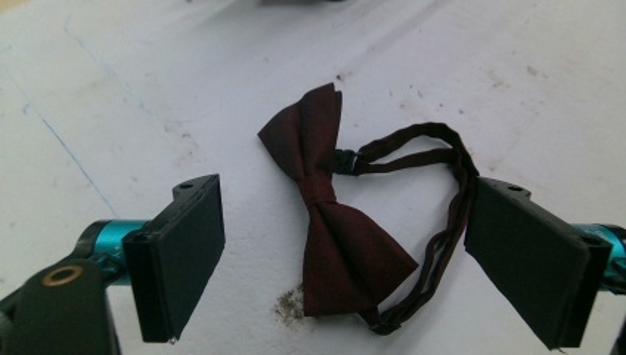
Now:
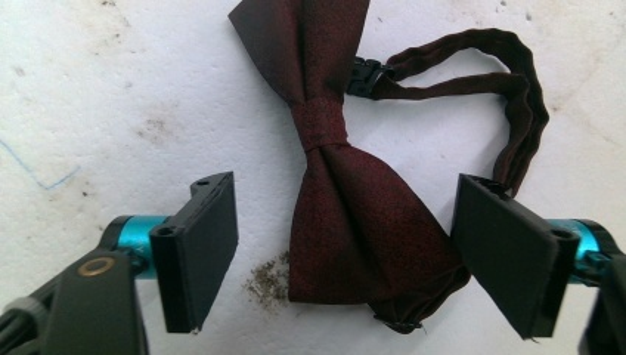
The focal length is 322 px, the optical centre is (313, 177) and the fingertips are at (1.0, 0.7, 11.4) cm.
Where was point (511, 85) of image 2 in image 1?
[450, 155]
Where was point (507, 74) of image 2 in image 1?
[446, 149]
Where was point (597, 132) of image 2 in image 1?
[529, 182]
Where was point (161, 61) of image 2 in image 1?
[216, 165]
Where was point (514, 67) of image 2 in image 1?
[453, 144]
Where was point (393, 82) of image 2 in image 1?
[365, 162]
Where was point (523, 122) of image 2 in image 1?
[462, 178]
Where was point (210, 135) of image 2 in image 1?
[247, 207]
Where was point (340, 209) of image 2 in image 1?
[332, 242]
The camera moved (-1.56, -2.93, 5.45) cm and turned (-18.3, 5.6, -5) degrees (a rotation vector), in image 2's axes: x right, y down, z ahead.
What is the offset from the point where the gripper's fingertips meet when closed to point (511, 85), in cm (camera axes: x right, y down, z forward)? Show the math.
Same point in image 1: (450, 155)
Lens distortion: small
Corrected for the turn = (450, 155) rotated by (18.3, -5.6, 5) degrees = (428, 60)
Shift in x = 428 - 511 = -83 px
Pixels from centre = 428 - 313 = 115 px
Depth = (focal length * move right - pixels from centre * move ahead) / shift = (322 * (-1.56) - 115 * 5.45) / (-83) = (-502.32 - 626.75) / (-83) = -1129.07 / (-83) = 13.6 cm
Right of the camera = (x - centre x) * depth / focal length = (511 - 313) * 13.6 / 322 = 8.4 cm
Down from the camera = (y - centre y) * depth / focal length = (85 - 177) * 13.6 / 322 = -3.9 cm
Offset = (right, down, depth) - fingertips = (8.4, -3.9, 13.6) - (1.0, 0.7, 11.4) = (7.4, -4.6, 2.2) cm
Between the fingers? no
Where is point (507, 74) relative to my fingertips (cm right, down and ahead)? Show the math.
Same point in image 1: (446, 149)
Lens distortion: small
Corrected for the turn = (446, 149) rotated by (18.3, -5.6, 5) degrees = (425, 53)
Shift in x = 425 - 507 = -82 px
Pixels from centre = 425 - 313 = 112 px
Depth = (focal length * move right - pixels from centre * move ahead) / shift = (322 * (-1.56) - 112 * 5.45) / (-82) = (-502.32 - 610.4) / (-82) = -1112.72 / (-82) = 13.6 cm
Right of the camera = (x - centre x) * depth / focal length = (507 - 313) * 13.6 / 322 = 8.2 cm
Down from the camera = (y - centre y) * depth / focal length = (74 - 177) * 13.6 / 322 = -4.4 cm
Offset = (right, down, depth) - fingertips = (8.2, -4.4, 13.6) - (1.0, 0.7, 11.4) = (7.2, -5.1, 2.2) cm
Between the fingers? no
